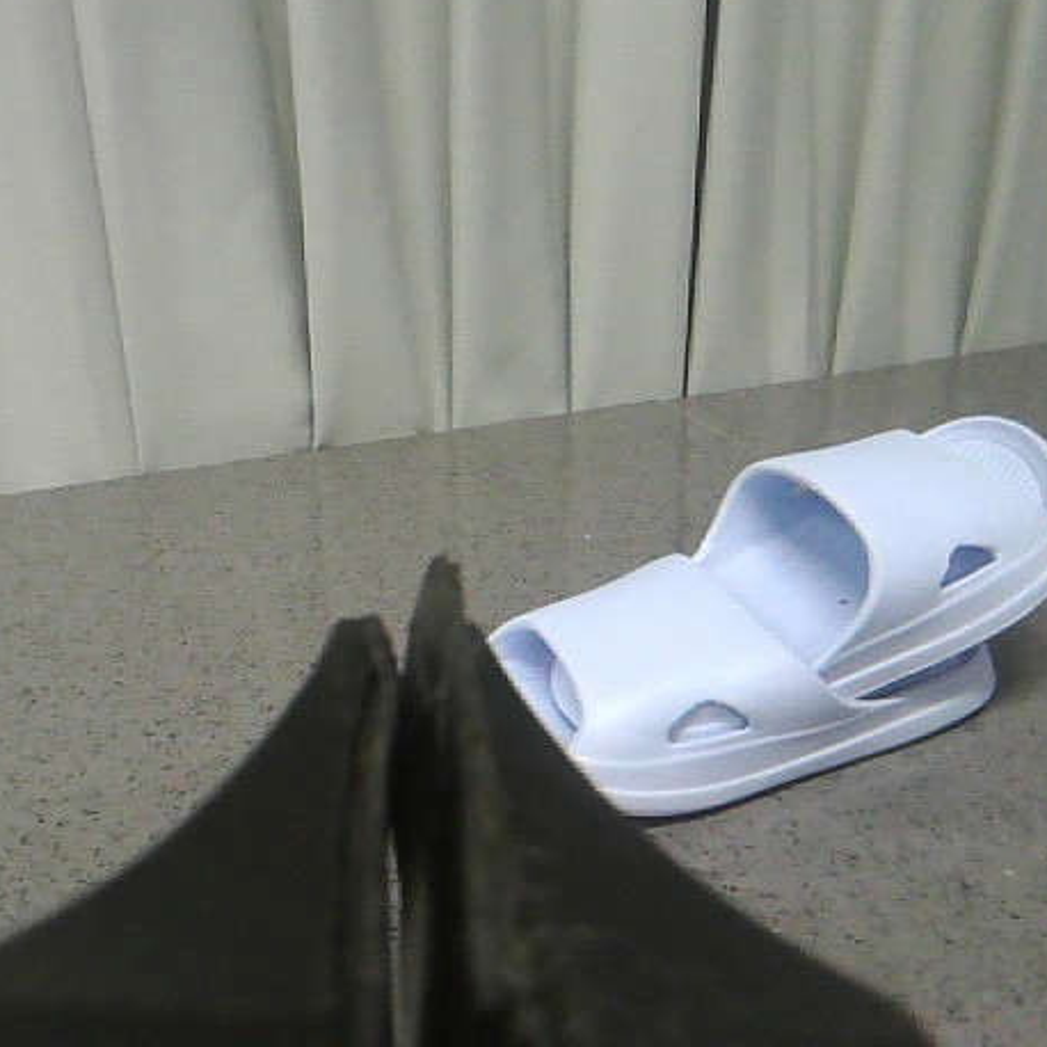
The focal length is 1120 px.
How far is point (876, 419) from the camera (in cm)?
78.4
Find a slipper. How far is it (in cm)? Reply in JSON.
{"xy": [814, 641], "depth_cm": 43.6}
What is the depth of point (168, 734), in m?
0.47
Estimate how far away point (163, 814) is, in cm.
41.8
